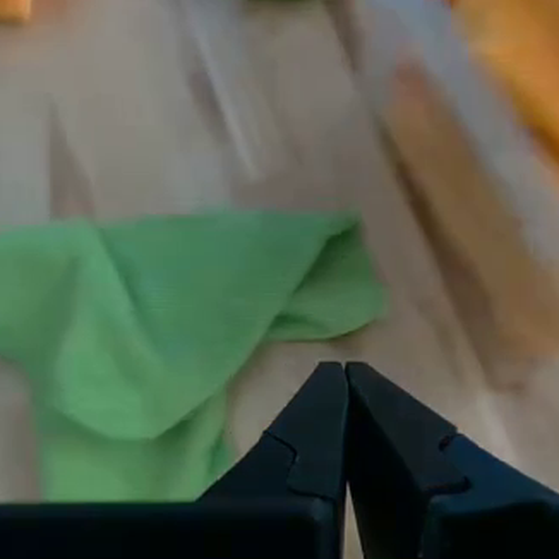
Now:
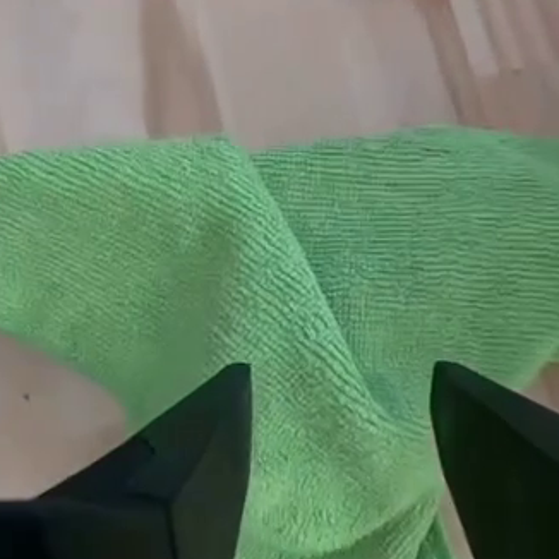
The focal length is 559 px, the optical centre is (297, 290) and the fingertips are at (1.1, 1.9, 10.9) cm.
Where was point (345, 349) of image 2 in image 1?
[141, 328]
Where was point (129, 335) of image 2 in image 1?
[25, 331]
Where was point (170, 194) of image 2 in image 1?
[49, 254]
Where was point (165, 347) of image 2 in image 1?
[44, 335]
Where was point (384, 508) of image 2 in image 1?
[168, 415]
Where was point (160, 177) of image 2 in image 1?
[45, 245]
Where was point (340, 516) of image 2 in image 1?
[142, 417]
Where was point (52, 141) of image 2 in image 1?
out of view
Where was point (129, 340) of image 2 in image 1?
[25, 334]
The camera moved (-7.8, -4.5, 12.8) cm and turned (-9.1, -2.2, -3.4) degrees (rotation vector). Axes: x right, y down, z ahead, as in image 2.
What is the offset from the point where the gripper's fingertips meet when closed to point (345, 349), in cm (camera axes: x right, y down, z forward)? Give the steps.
Match in image 1: (141, 328)
Lens distortion: small
Without the rotation = (141, 328) rotated by (9.1, 2.2, 3.4) degrees = (164, 230)
Disparity in x = 164 − 345 = -181 px
Pixels from centre = 164 − 297 = -133 px
Depth = (focal length × move right − pixels from centre × move ahead) / disparity = (559 × (-7.8) − (-133) × 12.8) / (-181) = (-4360.2 − (-1702.4)) / (-181) = -2657.8 / (-181) = 14.7 cm
Right of the camera = (x − centre x) × depth / focal length = (345 − 297) × 14.7 / 559 = 1.3 cm
Down from the camera = (y − centre y) × depth / focal length = (349 − 290) × 14.7 / 559 = 1.6 cm
Offset = (right, down, depth) − fingertips = (1.3, 1.6, 14.7) − (1.1, 1.9, 10.9) = (0.2, -0.3, 3.8) cm
Between the fingers? no
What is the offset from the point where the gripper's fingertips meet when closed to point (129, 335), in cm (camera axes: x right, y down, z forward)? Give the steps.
Match in image 1: (25, 331)
Lens distortion: small
Without the rotation = (25, 331) rotated by (9.1, 2.2, 3.4) degrees = (51, 227)
Disparity in y = 227 − 335 = -108 px
Pixels from centre = 227 − 290 = -63 px
Depth = (focal length × move down − pixels from centre × move ahead) / disparity = (559 × (-4.5) − (-63) × 12.8) / (-108) = (-2515.5 − (-806.4)) / (-108) = -1709.1 / (-108) = 15.8 cm
Right of the camera = (x − centre x) × depth / focal length = (129 − 297) × 15.8 / 559 = -4.7 cm
Down from the camera = (y − centre y) × depth / focal length = (335 − 290) × 15.8 / 559 = 1.3 cm
Offset = (right, down, depth) − fingertips = (-4.7, 1.3, 15.8) − (1.1, 1.9, 10.9) = (-5.8, -0.6, 4.9) cm
Between the fingers? no
